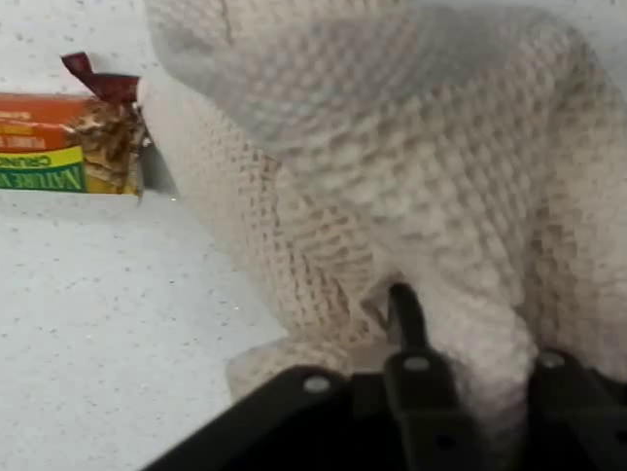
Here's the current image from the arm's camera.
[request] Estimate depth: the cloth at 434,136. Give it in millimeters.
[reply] about 132 mm
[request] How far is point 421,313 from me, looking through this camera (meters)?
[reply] about 0.143 m
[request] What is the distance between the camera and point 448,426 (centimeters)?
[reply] about 9.9 cm
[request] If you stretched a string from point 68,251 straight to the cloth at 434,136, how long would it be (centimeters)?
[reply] about 29.4 cm
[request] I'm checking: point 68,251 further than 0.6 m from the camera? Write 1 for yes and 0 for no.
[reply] 0
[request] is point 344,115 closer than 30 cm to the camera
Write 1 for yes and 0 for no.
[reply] 1
